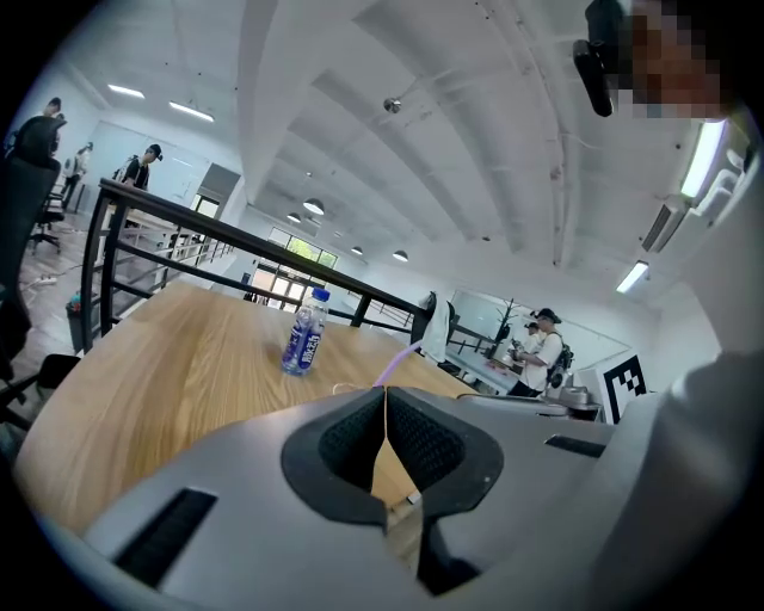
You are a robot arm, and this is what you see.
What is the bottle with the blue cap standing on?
A wooden table
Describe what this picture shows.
A wide-angle view past a gray and black gripper shows a plastic bottle with a blue cap and label on a wooden table, with several people in caps in the bright white room behind it.
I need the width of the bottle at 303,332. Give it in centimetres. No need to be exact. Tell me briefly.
Measured across, the bottle at 303,332 comes to 7 centimeters.
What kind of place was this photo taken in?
It is a large indoor workspace with white walls, a white ceiling and black railings.
